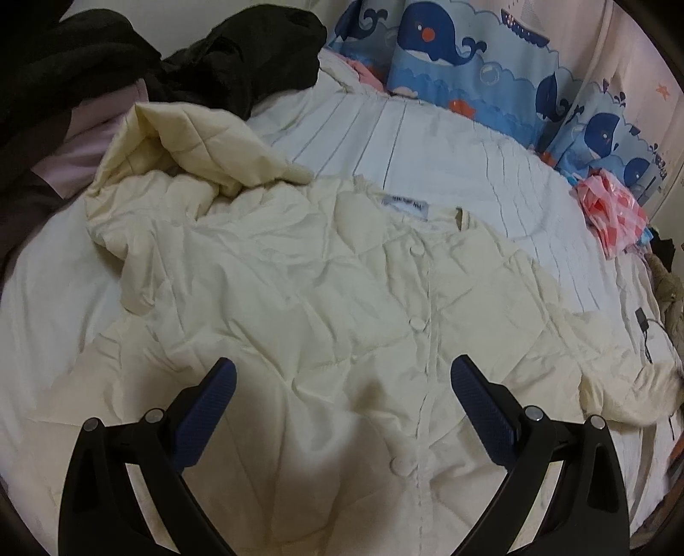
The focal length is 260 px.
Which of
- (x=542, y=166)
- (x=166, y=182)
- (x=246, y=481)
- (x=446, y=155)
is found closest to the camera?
(x=246, y=481)

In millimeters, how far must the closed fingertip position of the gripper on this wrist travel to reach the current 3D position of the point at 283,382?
38

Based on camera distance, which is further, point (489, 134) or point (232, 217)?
point (489, 134)

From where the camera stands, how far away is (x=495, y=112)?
24.92 inches

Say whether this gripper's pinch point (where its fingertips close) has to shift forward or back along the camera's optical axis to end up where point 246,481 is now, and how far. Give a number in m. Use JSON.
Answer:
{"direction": "back", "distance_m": 0.033}

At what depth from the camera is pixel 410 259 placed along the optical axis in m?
0.215

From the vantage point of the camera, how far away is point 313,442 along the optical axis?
0.114 m

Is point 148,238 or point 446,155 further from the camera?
point 446,155

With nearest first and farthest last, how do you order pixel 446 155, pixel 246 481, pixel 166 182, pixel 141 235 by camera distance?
pixel 246 481
pixel 141 235
pixel 166 182
pixel 446 155

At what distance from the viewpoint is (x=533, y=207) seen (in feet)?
1.457

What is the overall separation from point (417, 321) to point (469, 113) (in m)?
0.849

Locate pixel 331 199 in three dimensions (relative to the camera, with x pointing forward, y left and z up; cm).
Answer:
(25.1, 1.2, 8.6)

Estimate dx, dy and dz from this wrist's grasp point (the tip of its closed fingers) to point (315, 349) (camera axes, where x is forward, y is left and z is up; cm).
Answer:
(2.1, 1.6, -0.2)

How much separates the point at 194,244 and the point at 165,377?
0.086 meters

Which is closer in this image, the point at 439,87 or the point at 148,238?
the point at 148,238

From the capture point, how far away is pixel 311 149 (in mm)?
392

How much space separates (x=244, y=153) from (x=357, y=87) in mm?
615

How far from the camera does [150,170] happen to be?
183 mm

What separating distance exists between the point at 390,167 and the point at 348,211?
204 mm

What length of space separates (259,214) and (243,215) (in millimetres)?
14

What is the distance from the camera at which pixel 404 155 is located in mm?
423

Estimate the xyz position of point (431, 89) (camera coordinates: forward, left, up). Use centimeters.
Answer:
(63.4, -28.5, 63.6)

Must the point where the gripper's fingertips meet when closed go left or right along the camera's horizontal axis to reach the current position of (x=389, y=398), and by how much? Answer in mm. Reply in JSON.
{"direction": "right", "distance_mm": 27}

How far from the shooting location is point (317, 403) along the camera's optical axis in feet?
0.431

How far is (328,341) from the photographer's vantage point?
0.156 meters

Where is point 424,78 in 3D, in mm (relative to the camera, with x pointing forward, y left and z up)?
(611, -256, 661)

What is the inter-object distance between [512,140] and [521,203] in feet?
1.288
